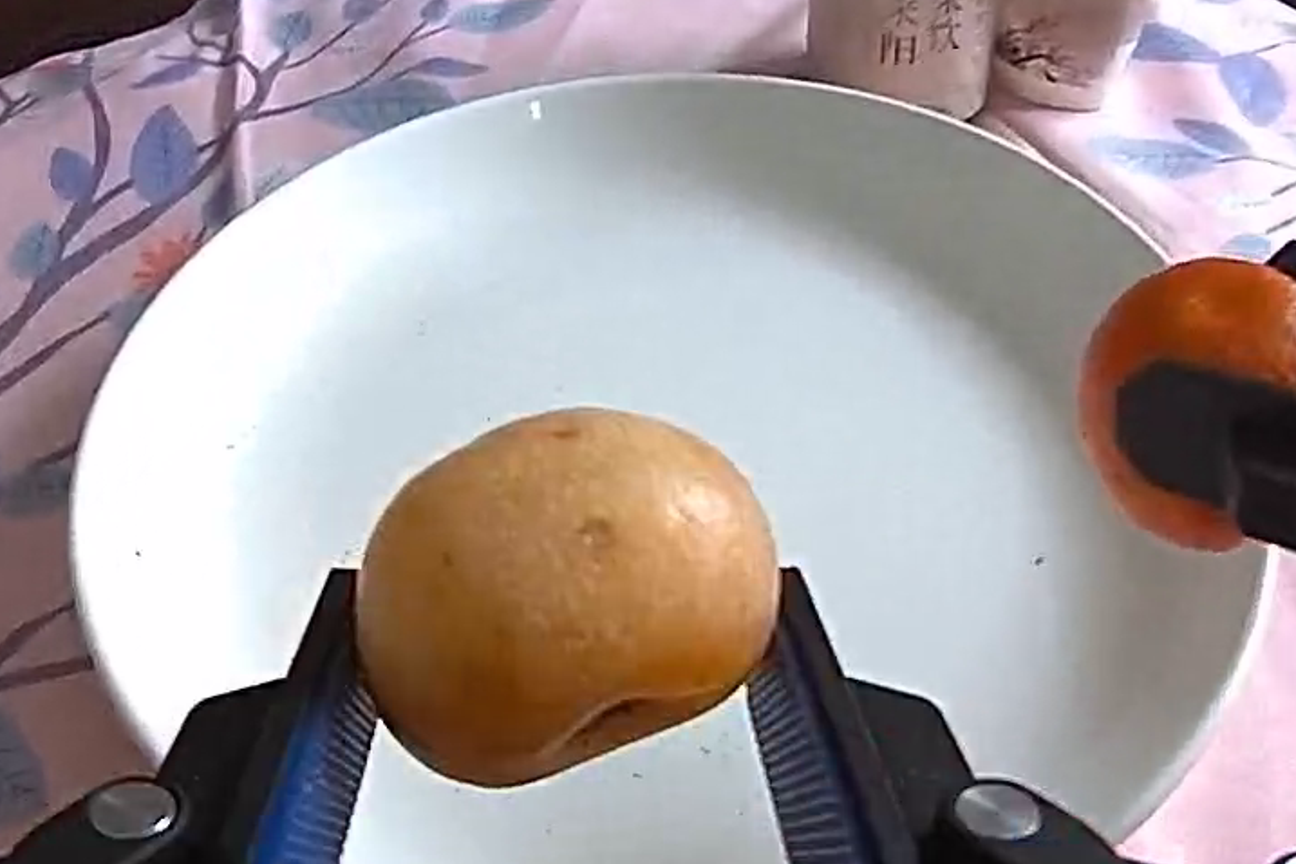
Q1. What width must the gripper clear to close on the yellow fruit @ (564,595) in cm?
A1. 3.9 cm

